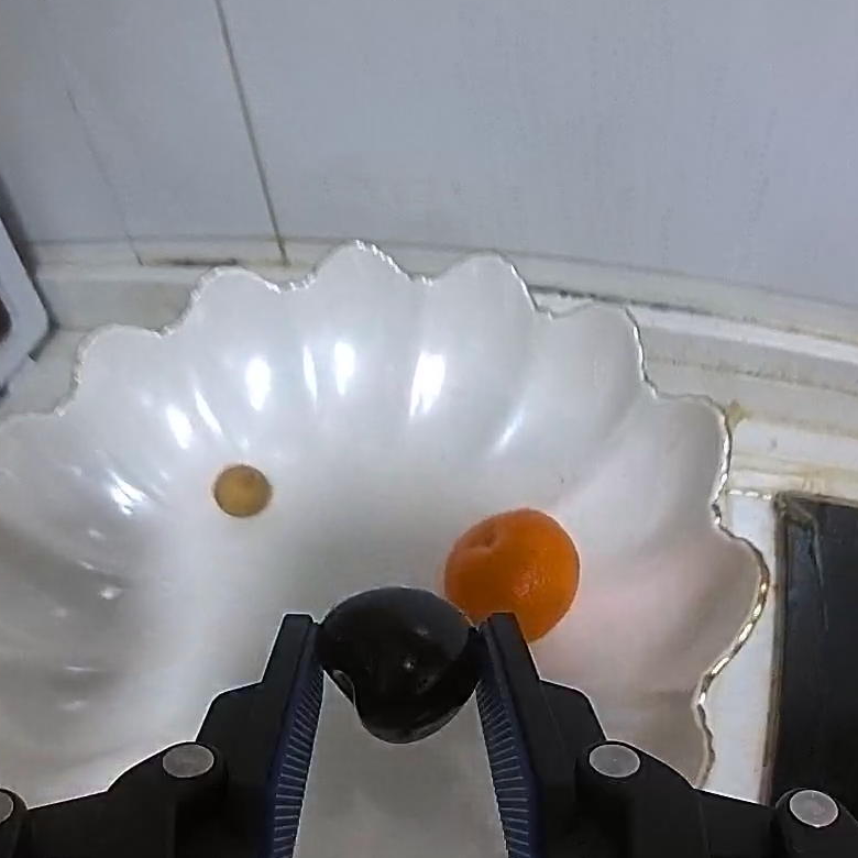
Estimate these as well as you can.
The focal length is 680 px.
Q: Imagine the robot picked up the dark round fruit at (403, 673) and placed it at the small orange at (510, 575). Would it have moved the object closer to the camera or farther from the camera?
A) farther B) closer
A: A) farther
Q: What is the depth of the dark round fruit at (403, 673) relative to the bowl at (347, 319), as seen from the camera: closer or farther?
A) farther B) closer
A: B) closer
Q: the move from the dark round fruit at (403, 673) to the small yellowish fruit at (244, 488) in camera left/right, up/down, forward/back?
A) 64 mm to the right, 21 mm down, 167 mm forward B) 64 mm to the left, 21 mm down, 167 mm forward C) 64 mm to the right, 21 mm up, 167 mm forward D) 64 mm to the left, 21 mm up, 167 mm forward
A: D) 64 mm to the left, 21 mm up, 167 mm forward
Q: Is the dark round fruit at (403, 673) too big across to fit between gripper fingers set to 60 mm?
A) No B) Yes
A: A) No
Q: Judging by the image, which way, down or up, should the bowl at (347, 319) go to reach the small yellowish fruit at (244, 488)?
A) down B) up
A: A) down
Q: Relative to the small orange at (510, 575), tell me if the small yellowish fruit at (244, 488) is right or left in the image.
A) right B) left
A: B) left
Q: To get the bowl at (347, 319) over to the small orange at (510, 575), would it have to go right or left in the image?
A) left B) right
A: B) right
